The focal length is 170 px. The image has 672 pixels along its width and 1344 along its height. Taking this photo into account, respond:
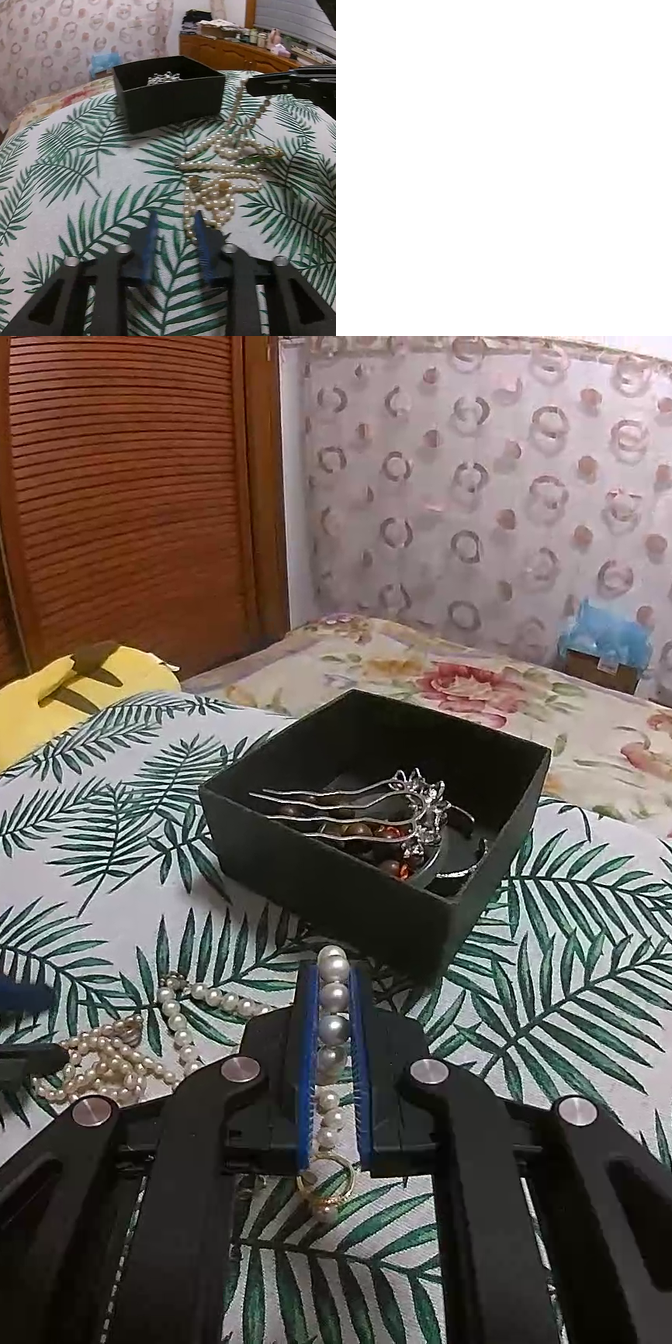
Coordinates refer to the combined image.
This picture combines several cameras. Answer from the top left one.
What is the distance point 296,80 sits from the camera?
3.66 inches

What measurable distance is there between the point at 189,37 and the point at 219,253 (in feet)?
7.579

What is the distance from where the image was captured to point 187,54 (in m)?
1.864

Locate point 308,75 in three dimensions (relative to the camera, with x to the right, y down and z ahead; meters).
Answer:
(0.106, -0.073, 0.085)

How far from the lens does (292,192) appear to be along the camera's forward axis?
5.48 inches

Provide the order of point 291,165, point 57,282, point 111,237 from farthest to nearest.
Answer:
1. point 291,165
2. point 111,237
3. point 57,282

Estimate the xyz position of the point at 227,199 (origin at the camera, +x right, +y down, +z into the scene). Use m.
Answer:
(0.049, 0.026, 0.137)

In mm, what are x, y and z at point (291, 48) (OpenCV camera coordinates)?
(1134, -1145, 1014)

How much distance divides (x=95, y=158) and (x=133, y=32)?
2.111m

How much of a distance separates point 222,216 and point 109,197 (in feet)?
0.320

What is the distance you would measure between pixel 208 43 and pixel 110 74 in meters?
1.104

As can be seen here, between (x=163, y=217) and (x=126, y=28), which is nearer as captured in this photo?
(x=163, y=217)

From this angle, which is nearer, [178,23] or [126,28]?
[126,28]

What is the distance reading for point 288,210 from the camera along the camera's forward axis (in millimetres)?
127

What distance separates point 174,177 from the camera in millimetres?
158

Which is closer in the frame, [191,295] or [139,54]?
[191,295]

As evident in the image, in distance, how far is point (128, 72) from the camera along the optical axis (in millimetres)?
250

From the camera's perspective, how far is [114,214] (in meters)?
0.135

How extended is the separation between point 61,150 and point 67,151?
1.2 centimetres

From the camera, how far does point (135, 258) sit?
2.98 inches

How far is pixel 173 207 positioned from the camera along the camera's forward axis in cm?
13.8

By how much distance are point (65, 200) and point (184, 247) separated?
11.8 centimetres

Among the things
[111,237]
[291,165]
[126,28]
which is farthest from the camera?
[126,28]
